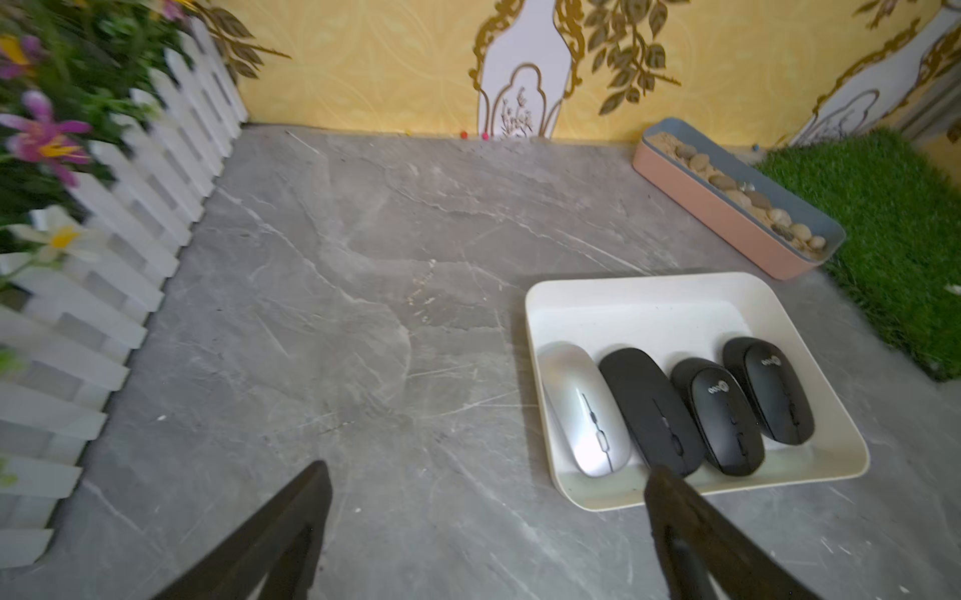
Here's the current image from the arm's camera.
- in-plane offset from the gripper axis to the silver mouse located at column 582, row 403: right by 3.5 in / down by 5.1 in
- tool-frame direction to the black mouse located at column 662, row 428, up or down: down
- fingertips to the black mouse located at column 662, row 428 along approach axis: 5.9 in
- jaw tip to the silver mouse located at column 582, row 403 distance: 8.9 in
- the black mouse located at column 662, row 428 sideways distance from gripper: right by 6.2 in
